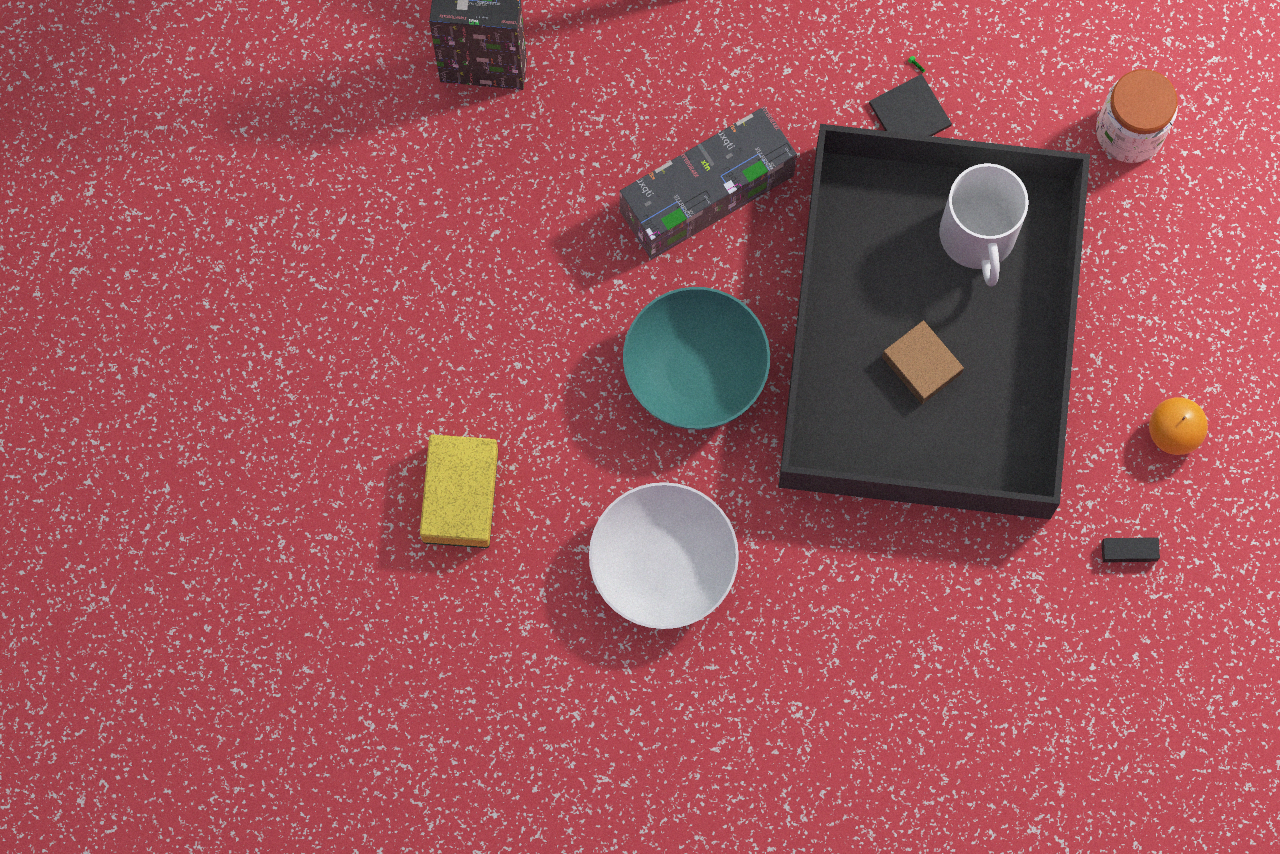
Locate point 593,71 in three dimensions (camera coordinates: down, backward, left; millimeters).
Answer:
(-406, -3330, 53)

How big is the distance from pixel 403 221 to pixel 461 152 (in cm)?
10.4

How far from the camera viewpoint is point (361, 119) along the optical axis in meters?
3.316

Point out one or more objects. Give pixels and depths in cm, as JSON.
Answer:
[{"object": "sponge", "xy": [459, 491], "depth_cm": 316.4}, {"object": "tile", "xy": [911, 109], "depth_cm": 331.0}]

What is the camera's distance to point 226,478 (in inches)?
126.35

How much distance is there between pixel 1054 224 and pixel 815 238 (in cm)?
27.0

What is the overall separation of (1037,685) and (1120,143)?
61.3 cm

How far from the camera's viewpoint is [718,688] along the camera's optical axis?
10.335 feet

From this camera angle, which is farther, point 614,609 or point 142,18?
point 142,18

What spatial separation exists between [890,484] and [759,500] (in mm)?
156

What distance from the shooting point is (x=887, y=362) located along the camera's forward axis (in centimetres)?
323.5

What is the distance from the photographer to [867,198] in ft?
10.788

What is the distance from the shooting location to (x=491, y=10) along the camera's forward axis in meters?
3.156

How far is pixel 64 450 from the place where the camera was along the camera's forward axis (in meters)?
3.218

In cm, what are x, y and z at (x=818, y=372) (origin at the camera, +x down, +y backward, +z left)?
(-6.0, -323.7, -19.8)

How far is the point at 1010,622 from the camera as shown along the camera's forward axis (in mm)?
3168
